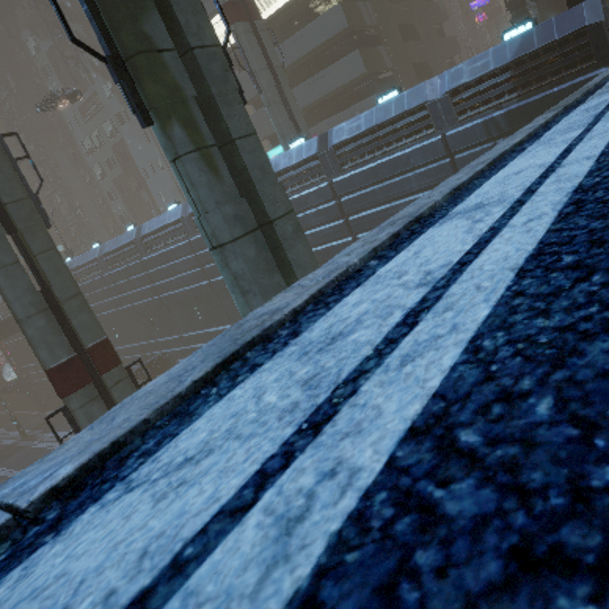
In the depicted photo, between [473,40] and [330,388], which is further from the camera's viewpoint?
[473,40]

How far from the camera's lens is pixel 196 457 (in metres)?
1.06

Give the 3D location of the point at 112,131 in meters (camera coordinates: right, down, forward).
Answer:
(-20.62, -19.01, 55.02)

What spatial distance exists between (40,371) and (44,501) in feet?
208

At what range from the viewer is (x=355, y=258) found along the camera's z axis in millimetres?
2151

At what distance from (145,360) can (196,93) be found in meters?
34.7

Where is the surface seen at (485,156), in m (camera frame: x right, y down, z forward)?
(1.40, -1.15, 3.69)

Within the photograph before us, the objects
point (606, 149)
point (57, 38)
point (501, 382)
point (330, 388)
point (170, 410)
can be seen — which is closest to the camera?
point (501, 382)

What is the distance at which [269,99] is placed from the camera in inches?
1033

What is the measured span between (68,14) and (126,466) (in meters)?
59.6

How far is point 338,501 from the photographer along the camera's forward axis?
2.35 ft

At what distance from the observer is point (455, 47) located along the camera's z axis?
41918 millimetres

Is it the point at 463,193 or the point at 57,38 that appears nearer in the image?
the point at 463,193

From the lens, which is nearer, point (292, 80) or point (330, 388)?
point (330, 388)

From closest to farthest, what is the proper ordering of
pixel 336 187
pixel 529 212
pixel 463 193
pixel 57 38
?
pixel 529 212 < pixel 463 193 < pixel 336 187 < pixel 57 38

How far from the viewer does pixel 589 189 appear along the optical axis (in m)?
1.63

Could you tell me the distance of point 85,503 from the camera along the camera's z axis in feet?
3.87

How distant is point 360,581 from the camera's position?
57 cm

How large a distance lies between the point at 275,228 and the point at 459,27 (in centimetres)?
5396

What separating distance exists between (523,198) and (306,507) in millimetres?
1640

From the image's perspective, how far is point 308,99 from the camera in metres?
35.0

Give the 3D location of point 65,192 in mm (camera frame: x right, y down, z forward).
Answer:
(-28384, -13717, 61852)

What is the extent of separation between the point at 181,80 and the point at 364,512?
981 centimetres
